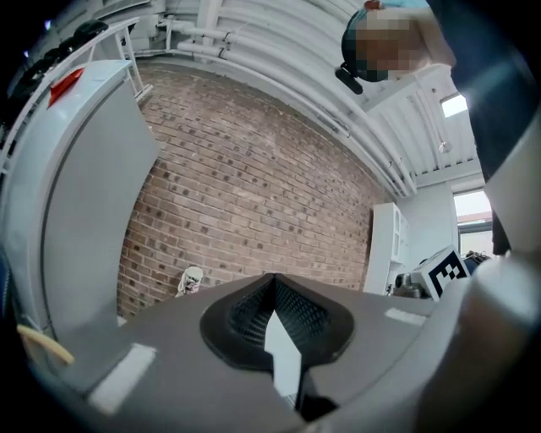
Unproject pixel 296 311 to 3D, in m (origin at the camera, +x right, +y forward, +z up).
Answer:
(0.018, 0.075, -0.069)

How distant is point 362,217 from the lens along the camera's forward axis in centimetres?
130.1

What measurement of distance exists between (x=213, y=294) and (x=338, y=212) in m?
1.26

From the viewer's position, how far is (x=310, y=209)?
3.289 feet

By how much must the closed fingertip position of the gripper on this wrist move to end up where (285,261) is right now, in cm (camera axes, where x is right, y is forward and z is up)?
(9.3, 75.7, -29.1)

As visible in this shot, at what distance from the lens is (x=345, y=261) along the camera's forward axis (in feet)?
3.66

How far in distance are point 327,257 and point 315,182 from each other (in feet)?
2.17

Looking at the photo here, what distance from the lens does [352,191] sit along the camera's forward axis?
126.9cm

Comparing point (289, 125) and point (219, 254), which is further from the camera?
point (289, 125)

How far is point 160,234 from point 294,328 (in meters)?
0.82

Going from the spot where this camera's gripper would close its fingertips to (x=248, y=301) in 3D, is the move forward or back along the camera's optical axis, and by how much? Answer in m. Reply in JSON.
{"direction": "back", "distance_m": 0.038}

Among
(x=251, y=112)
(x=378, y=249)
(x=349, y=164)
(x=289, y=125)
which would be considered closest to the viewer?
(x=251, y=112)

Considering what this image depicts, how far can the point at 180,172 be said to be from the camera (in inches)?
26.17

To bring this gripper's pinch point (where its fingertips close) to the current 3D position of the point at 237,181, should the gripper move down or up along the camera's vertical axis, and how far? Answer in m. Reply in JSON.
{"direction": "up", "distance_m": 0.257}

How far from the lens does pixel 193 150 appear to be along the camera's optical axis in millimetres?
704

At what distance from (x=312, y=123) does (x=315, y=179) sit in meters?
0.68

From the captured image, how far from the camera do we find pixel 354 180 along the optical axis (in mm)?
1322

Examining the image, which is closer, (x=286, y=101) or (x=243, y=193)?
(x=243, y=193)

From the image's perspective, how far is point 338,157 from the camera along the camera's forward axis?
1.25 m

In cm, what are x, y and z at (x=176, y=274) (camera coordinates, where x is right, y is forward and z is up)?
(-54.1, 59.5, -35.3)

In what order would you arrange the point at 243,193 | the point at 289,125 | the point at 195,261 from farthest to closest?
the point at 289,125, the point at 243,193, the point at 195,261

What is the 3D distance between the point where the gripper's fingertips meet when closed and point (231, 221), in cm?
69.5

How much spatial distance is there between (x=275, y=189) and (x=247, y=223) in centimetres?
32.0

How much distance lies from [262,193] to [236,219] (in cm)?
24.9

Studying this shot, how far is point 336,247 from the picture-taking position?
107.7 cm

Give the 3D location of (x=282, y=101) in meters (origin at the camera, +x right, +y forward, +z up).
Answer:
(0.120, 1.056, 1.126)

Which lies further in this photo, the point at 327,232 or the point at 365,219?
the point at 365,219
